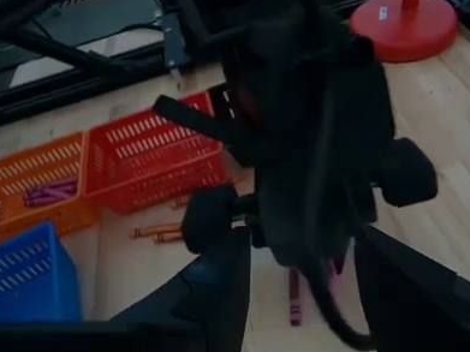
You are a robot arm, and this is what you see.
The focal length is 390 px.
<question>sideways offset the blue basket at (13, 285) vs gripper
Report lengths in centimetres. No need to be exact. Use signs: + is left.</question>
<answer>+27</answer>
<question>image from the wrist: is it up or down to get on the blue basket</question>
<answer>down</answer>
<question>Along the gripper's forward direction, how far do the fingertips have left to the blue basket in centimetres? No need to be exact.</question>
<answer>23</answer>
